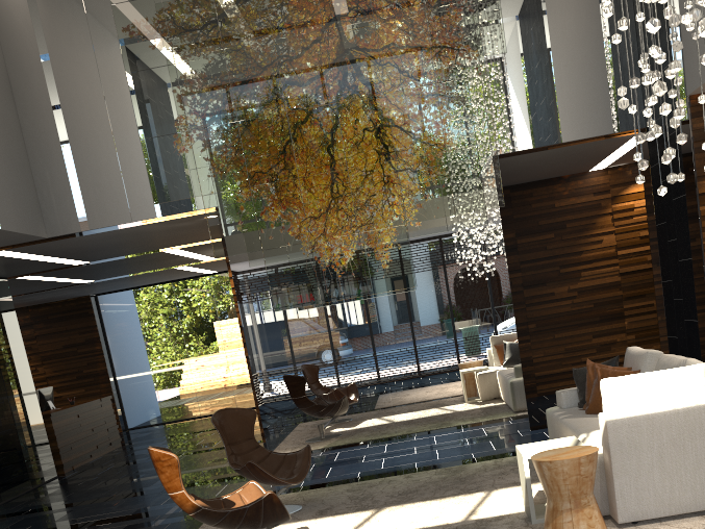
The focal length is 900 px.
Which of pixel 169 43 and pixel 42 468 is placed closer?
pixel 169 43

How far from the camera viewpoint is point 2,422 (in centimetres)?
1150

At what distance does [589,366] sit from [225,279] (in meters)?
12.4

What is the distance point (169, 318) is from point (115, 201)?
9.41 m

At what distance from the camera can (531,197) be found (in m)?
12.4

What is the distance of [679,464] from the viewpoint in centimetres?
504

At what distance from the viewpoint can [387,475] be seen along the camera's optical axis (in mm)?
8217

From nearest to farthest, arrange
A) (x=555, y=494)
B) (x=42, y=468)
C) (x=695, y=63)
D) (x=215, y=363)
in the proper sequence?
(x=555, y=494) < (x=695, y=63) < (x=42, y=468) < (x=215, y=363)

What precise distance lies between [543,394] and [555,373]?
12.9 inches

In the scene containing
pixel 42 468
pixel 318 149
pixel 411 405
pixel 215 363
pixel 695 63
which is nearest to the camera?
pixel 695 63

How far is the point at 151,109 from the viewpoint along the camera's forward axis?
8.81m

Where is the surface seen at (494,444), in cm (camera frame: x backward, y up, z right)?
(-894, -177, 143)

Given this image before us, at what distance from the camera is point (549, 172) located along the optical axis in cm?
1171

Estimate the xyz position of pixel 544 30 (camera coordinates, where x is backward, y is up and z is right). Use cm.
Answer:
(-953, 218, 187)

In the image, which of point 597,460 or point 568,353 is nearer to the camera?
point 597,460

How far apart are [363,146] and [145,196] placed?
2472 millimetres

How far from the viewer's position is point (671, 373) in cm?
531

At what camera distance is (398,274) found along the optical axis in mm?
8598

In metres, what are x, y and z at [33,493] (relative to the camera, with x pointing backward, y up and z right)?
(-11.37, -2.88, -4.11)

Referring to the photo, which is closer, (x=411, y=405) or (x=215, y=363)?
(x=411, y=405)

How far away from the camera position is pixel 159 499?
914cm

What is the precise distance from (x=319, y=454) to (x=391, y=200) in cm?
278

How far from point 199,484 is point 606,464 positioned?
5622 millimetres
